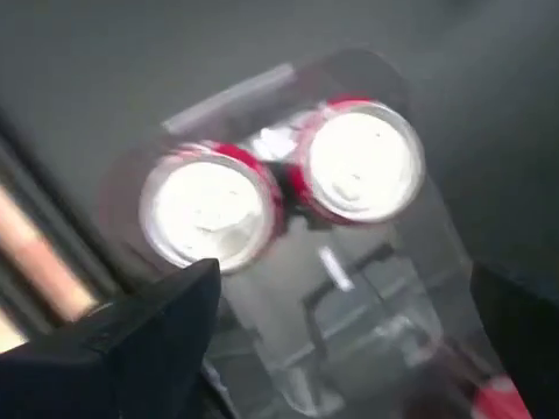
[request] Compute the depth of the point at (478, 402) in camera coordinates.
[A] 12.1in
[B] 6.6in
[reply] A
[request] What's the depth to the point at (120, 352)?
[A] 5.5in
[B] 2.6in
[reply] B
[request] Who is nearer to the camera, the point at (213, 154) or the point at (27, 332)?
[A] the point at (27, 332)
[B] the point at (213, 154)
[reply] B
